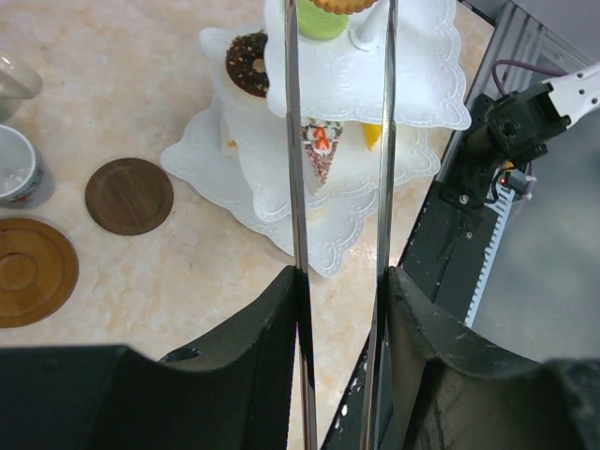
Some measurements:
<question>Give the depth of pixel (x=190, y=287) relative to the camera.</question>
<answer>Roughly 47.6 cm.</answer>
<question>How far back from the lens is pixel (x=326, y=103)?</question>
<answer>Maybe 27.1 cm.</answer>
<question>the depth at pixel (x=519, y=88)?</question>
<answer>Approximately 64.7 cm.</answer>
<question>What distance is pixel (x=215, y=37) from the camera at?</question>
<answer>The camera is 39.0 cm from pixel (x=215, y=37).</answer>
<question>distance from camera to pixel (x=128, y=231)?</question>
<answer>Close to 47.0 cm.</answer>
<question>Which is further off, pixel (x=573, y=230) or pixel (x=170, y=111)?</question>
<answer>Pixel (x=573, y=230), by depth.</answer>
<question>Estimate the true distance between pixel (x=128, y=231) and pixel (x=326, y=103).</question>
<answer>Roughly 30.0 cm.</answer>
